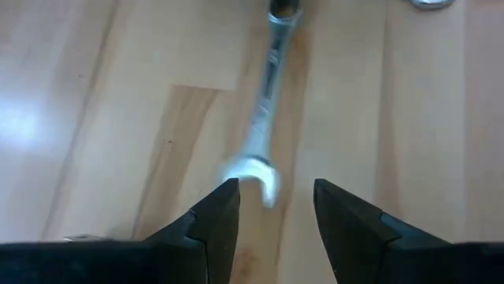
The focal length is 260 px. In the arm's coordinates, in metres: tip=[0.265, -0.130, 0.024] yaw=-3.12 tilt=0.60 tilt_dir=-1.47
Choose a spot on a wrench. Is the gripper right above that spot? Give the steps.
Wrench: pixel (250, 166)
Where the gripper would land: (276, 194)
Gap right in the image ≈ -0.014 m
Gap up in the image ≈ 0.015 m
Image right, in the arm's axes = (cos(yaw), sin(yaw)) = (cos(-3.12), sin(-3.12)) = (-1.000, -0.022)
Image up, in the arm's axes = (-sin(yaw), cos(yaw)) = (0.022, -1.000)
Move = gap right × image right + gap up × image up = -0.014 × (-1.000, -0.022) + 0.015 × (0.022, -1.000) = (0.014, -0.015) m
Target = tip + move = (0.265, -0.130) + (0.014, -0.015) = (0.279, -0.145) m
Distance to move = √(0.014² + (-0.015)²) = 0.021 m
Lined up (within 0.02 m)? 0.021 ≥ 0.02, so no
